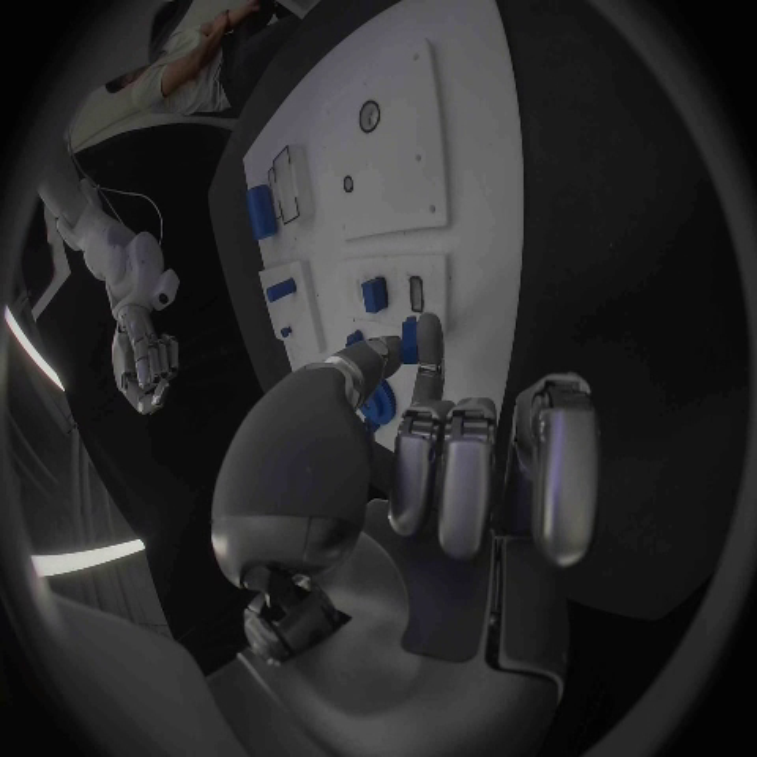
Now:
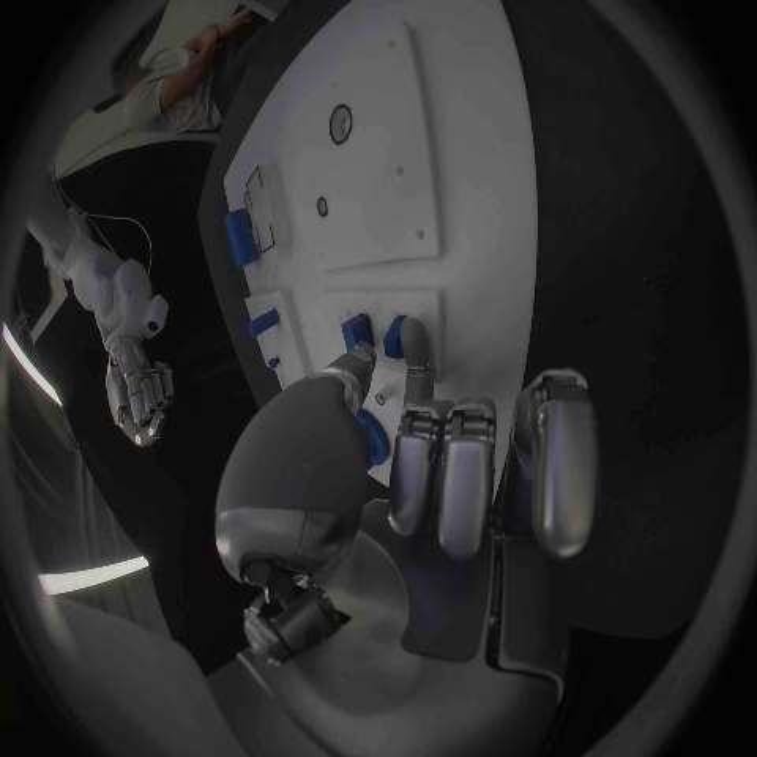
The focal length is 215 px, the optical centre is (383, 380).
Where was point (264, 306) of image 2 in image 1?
[280, 276]
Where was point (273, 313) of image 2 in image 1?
[290, 281]
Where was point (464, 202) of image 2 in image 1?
[468, 185]
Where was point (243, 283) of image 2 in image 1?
[257, 258]
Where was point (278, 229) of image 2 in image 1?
[302, 202]
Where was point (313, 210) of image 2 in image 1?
[338, 186]
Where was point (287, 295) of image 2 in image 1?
[305, 265]
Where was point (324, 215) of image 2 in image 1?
[349, 191]
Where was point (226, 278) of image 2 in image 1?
[238, 255]
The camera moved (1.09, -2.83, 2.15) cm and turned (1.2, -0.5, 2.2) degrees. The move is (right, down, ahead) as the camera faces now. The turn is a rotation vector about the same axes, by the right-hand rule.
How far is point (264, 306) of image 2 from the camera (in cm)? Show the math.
In image 1: (280, 276)
Lens distortion: too large to triangulate
Depth by eye ~ 25.9 cm
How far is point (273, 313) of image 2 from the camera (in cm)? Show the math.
In image 1: (290, 281)
Lens distortion: too large to triangulate
Depth by eye ~ 23.5 cm
